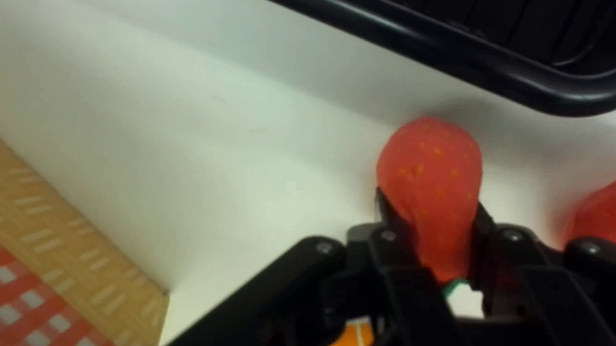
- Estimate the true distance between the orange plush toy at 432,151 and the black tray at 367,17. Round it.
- 5 centimetres
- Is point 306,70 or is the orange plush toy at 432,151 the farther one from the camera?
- Point 306,70
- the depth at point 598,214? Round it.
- 15 centimetres
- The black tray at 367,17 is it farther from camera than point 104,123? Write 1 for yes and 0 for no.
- 0
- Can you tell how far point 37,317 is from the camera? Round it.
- 14 centimetres
